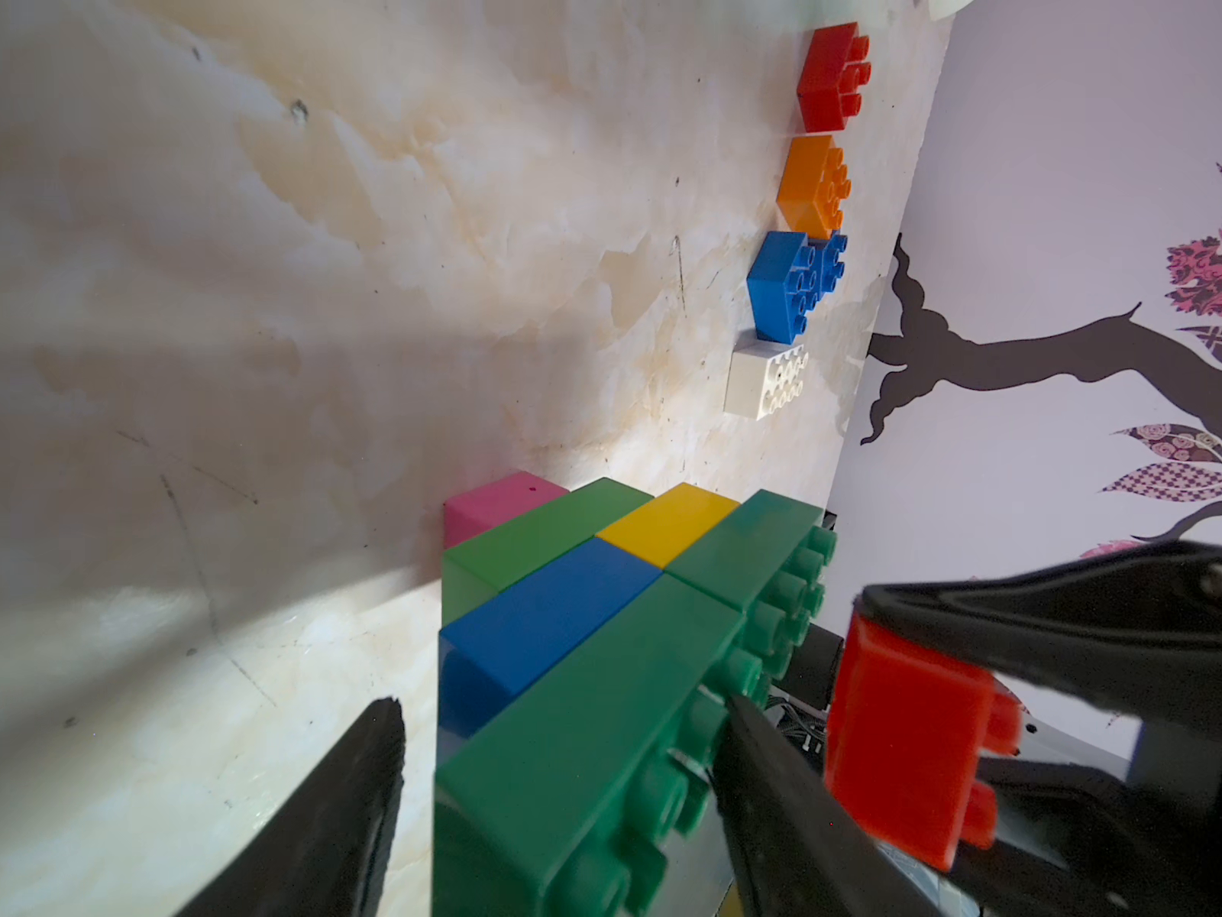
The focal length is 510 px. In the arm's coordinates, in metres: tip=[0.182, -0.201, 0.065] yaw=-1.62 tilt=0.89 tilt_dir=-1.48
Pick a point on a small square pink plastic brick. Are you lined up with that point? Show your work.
Small square pink plastic brick: at (494, 504)
Spot straight below the gripper: (552, 730)
Error right in the picture ≈ 0.030 m (measured in the arm's xy plane; from this camera angle, the point appears left of the landing spot)
Error up in the picture ≈ 0.018 m
Picture right, in the arm's axes = (cos(yaw), sin(yaw)) = (cos(-1.62), sin(-1.62)) = (-0.049, -0.999)
Picture up, in the arm's axes = (-sin(yaw), cos(yaw)) = (0.999, -0.049)
Move = error right × picture right + error up × picture up = 0.030 × (-0.049, -0.999) + 0.018 × (0.999, -0.049) = (0.017, -0.031) m
Goal = tip + move = (0.182, -0.201) + (0.017, -0.031) = (0.199, -0.232) m
Length of the move = √(0.017² + (-0.031)²) = 0.035 m
Lined up (within 0.02 m)? 0.035 ≥ 0.02, so no
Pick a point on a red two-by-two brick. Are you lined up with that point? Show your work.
Red two-by-two brick: at (835, 71)
Spot straight below the gripper: (552, 730)
Error right in the picture ≈ 0.254 m
Error up in the picture ≈ 0.150 m
Picture right, in the arm's axes = (cos(yaw), sin(yaw)) = (cos(-1.62), sin(-1.62)) = (-0.049, -0.999)
Picture up, in the arm's axes = (-sin(yaw), cos(yaw)) = (0.999, -0.049)
Move = error right × picture right + error up × picture up = 0.254 × (-0.049, -0.999) + 0.150 × (0.999, -0.049) = (0.137, -0.261) m
Goal = tip + move = (0.182, -0.201) + (0.137, -0.261) = (0.319, -0.462) m
Length of the move = √(0.137² + (-0.261)²) = 0.295 m
Lined up (within 0.02 m)? 0.295 ≥ 0.02, so no
